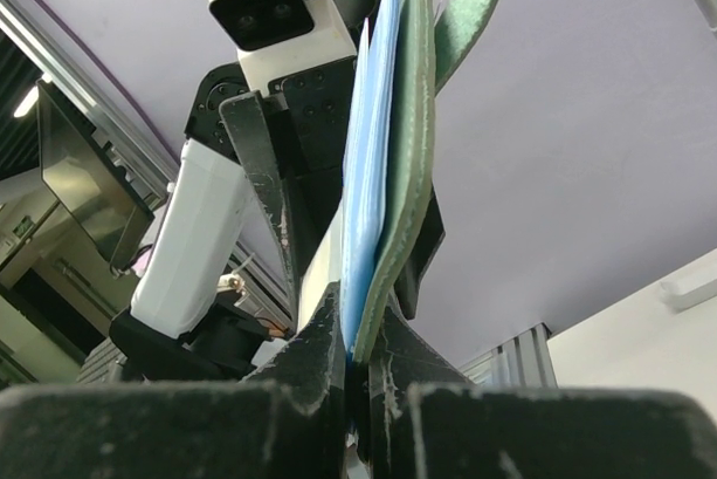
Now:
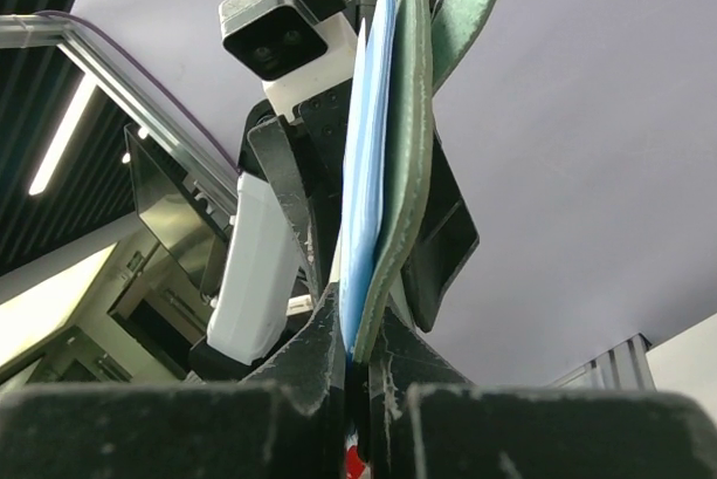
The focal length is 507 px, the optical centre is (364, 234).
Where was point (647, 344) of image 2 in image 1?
[548, 333]
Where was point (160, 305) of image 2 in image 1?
[50, 275]
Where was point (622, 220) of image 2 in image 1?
[536, 218]
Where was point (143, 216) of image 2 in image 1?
[45, 177]
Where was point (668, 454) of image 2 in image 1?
on the gripper
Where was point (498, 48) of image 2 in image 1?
hidden
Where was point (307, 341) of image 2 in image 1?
on the gripper
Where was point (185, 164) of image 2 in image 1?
[102, 127]
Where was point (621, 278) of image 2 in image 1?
[531, 271]
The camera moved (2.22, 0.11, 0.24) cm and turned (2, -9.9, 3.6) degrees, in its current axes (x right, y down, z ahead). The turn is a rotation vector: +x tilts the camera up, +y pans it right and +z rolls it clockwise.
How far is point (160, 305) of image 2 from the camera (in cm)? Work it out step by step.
Same point in image 1: (50, 275)
Lens distortion: small
With the camera's turn undone = (50, 275) rotated by (-2, 9.9, -3.6) degrees = (163, 304)
Disparity in x = 163 - 160 = 3 px, too small to triangulate
Estimated depth ≈ 485.2 cm
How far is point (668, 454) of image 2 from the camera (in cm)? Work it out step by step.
Same point in image 1: it moves with the camera, so can't triangulate
Estimated depth ≈ 3.1 cm
